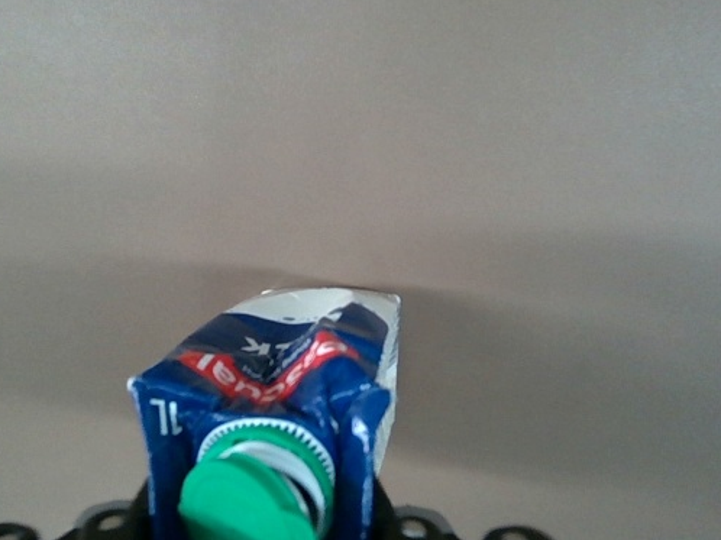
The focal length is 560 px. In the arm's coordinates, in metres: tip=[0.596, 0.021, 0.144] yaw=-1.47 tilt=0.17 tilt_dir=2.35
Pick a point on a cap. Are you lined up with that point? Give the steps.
Cap: at (254, 527)
Where the gripper would land: (270, 479)
Error right in the image ~ 0.007 m (measured parallel to the ground, though from here the point appears left of the landing spot)
Error up in the image ~ 0.024 m (measured parallel to the ground, though from here the point appears below the landing spot)
Image right, in the arm's axes = (cos(yaw), sin(yaw)) = (cos(-1.47), sin(-1.47)) = (0.101, -0.995)
Image up, in the arm's axes = (-sin(yaw), cos(yaw)) = (0.995, 0.101)
Move = error right * image right + error up * image up = 0.007 * (0.101, -0.995) + 0.024 * (0.995, 0.101) = (0.025, -0.005) m
Goal = tip + move = (0.596, 0.021) + (0.025, -0.005) = (0.621, 0.016) m
Length of the move = sqrt(0.025**2 + (-0.005)**2) = 0.025 m
Lined up (within 0.02 m)? 0.025 >= 0.02, so no
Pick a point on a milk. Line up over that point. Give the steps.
Milk: at (275, 375)
Where the gripper would land: (270, 479)
Error right in the image ~ 0.007 m
Error up in the image ~ 0.042 m
Image right, in the arm's axes = (cos(yaw), sin(yaw)) = (cos(-1.47), sin(-1.47)) = (0.101, -0.995)
Image up, in the arm's axes = (-sin(yaw), cos(yaw)) = (0.995, 0.101)
Move = error right * image right + error up * image up = 0.007 * (0.101, -0.995) + 0.042 * (0.995, 0.101) = (0.042, -0.003) m
Goal = tip + move = (0.596, 0.021) + (0.042, -0.003) = (0.638, 0.018) m
Length of the move = sqrt(0.042**2 + (-0.003)**2) = 0.042 m
Lined up to begin with (within 0.02 m)? 0.042 >= 0.02, so no
